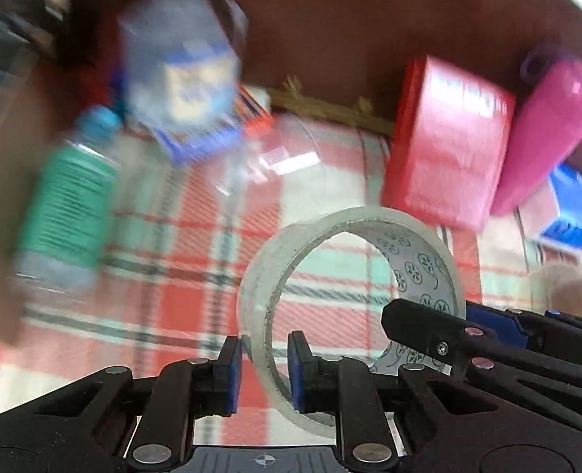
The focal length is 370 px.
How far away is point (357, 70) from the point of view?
31.9cm

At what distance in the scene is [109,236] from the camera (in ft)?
0.85

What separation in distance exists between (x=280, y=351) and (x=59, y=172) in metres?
0.20

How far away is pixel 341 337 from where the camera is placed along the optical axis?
27.7 cm

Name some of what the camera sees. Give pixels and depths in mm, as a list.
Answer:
- plaid cloth (172, 276): 261 mm
- pink flask (548, 130): 267 mm
- green-labelled bottle (71, 205): 203 mm
- round plastic tub (182, 70): 223 mm
- red box (447, 146): 291 mm
- tissue pack (577, 211): 334 mm

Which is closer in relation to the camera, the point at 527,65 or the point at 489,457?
the point at 489,457

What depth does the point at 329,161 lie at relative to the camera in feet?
1.13

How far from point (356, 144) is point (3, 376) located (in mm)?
371

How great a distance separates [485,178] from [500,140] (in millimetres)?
39

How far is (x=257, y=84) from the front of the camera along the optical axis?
0.34m

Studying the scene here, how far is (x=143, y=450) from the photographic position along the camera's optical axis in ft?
0.19

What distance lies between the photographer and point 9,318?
190 millimetres

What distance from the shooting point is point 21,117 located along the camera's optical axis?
0.18 m

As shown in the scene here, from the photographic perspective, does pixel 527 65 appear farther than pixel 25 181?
Yes

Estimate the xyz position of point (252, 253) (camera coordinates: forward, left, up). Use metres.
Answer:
(0.286, 0.030, -0.013)

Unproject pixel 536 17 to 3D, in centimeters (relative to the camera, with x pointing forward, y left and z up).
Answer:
(23.2, -21.9, 19.2)

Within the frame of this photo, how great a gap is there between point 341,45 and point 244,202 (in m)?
0.16
